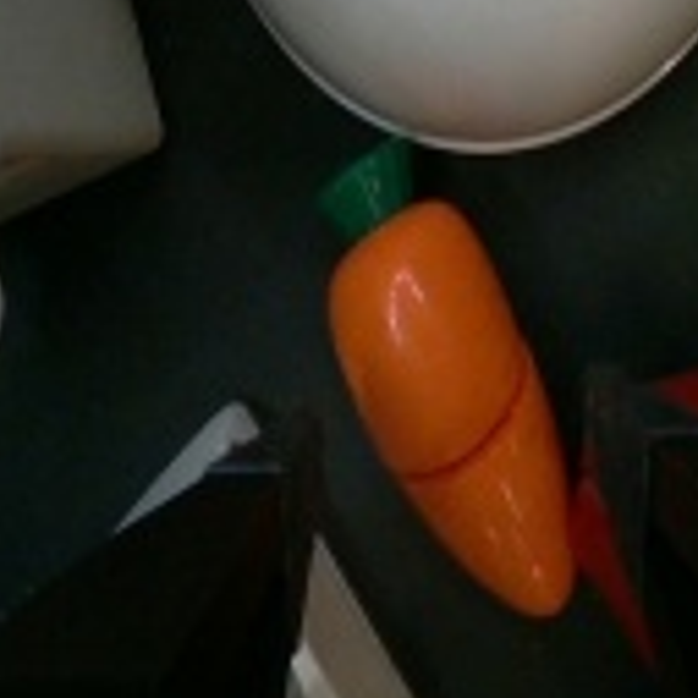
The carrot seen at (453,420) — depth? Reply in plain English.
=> Looking through the camera, the carrot seen at (453,420) is about 17.1 centimeters away.
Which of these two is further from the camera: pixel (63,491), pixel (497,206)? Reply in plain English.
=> Depth comparison of pixel (63,491) and pixel (497,206): the farther is pixel (63,491).
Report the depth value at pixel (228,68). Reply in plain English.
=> The depth of pixel (228,68) is 19.9 centimeters.
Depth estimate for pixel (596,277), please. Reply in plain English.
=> Measured from the camera, pixel (596,277) is 18.9 centimeters away.
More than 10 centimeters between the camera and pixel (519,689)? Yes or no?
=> Yes
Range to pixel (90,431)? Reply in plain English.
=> Pixel (90,431) sits 21.9 centimeters from the camera.
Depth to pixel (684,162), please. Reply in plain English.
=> From where the picture was taken, pixel (684,162) is about 18.2 centimeters away.
